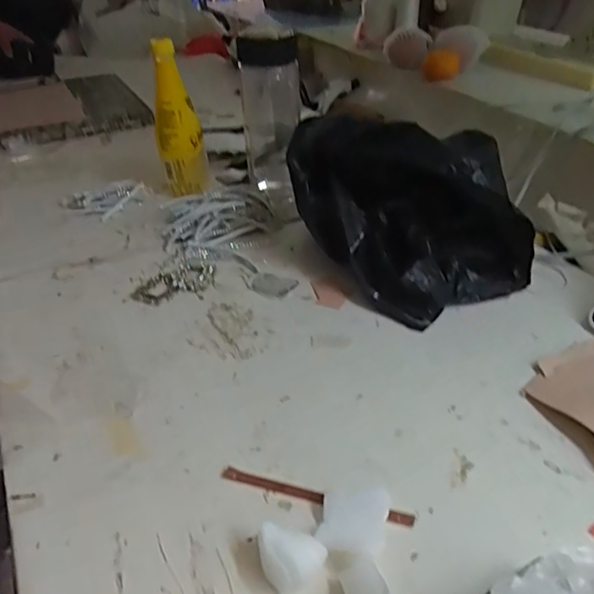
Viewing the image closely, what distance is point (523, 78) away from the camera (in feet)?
3.469

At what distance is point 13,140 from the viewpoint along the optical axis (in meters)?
1.014

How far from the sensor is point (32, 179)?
3.023 feet

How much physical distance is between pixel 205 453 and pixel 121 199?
1.601 ft

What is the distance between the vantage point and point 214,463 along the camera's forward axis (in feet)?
1.436

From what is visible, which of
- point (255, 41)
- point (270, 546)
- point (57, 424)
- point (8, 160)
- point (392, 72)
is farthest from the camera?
point (392, 72)

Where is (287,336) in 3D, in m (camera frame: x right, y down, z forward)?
(-0.010, 0.039, 0.576)

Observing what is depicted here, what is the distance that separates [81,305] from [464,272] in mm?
413

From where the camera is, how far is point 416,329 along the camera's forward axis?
56.9 centimetres

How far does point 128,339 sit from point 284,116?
1.462 feet

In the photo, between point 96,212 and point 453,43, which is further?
point 453,43

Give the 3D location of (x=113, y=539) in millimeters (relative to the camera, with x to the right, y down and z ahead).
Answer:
(-123, 162, 386)

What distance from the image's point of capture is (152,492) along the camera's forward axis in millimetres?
418

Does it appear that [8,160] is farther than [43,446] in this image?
Yes

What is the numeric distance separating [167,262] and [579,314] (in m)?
0.453

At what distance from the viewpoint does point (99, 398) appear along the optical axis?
1.632 ft

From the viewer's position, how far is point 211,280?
65.0 cm

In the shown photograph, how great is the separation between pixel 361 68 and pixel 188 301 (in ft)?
2.902

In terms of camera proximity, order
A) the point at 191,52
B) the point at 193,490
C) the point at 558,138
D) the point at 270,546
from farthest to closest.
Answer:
1. the point at 191,52
2. the point at 558,138
3. the point at 193,490
4. the point at 270,546

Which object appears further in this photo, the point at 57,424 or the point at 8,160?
the point at 8,160

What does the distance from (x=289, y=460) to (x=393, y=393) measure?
113mm

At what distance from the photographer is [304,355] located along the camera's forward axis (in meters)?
0.544

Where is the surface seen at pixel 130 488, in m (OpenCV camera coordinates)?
(-0.122, 0.141, 0.423)
